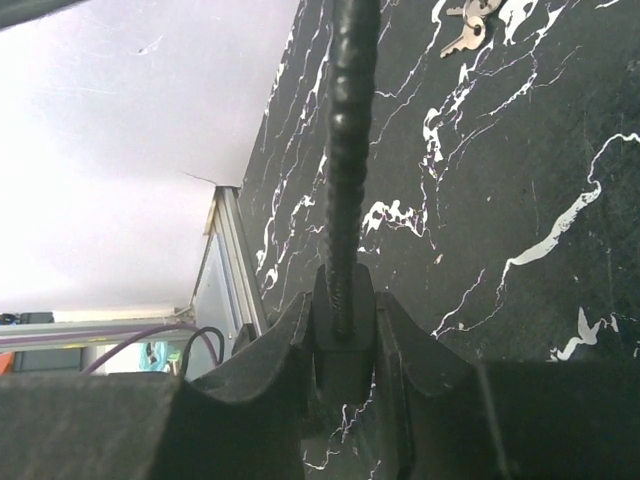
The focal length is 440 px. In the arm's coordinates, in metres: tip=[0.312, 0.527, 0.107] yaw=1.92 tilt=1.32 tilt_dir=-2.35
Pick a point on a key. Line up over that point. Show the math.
Key: pixel (468, 42)
Going straight down, the gripper lands at: (507, 305)
Error right in the picture ~ -0.005 m
Error up in the picture ~ 0.132 m
Picture right, in the arm's axes = (cos(yaw), sin(yaw)) = (cos(1.92), sin(1.92)) = (-0.342, 0.940)
Picture up, in the arm's axes = (-sin(yaw), cos(yaw)) = (-0.940, -0.342)
Move = error right * picture right + error up * picture up = -0.005 * (-0.342, 0.940) + 0.132 * (-0.940, -0.342) = (-0.122, -0.050) m
New position = tip + move = (0.312, 0.527) + (-0.122, -0.050) = (0.190, 0.477) m
Length of the move = sqrt((-0.122)**2 + (-0.050)**2) = 0.132 m
Lined up to begin with (within 0.02 m)? 0.132 >= 0.02, so no
